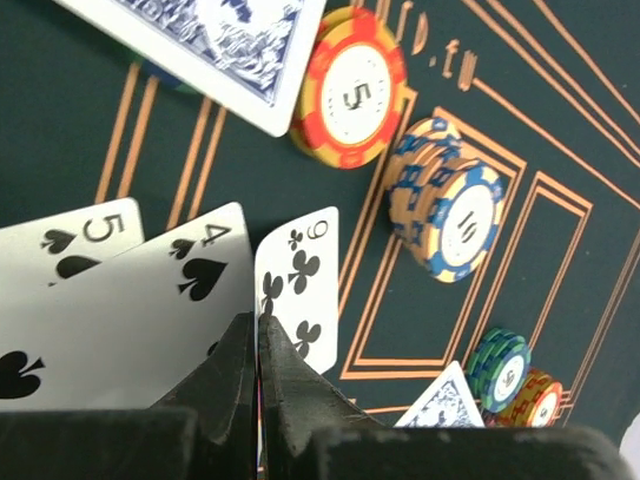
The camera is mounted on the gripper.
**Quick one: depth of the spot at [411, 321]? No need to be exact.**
Looks like 0.22 metres.

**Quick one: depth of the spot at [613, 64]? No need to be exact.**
Looks like 0.28 metres.

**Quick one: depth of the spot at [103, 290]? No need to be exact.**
Looks like 0.12 metres.

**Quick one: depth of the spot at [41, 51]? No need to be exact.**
Looks like 0.10 metres.

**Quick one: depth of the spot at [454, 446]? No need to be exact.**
Looks like 0.03 metres.

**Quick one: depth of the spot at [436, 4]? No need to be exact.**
Looks like 0.18 metres.

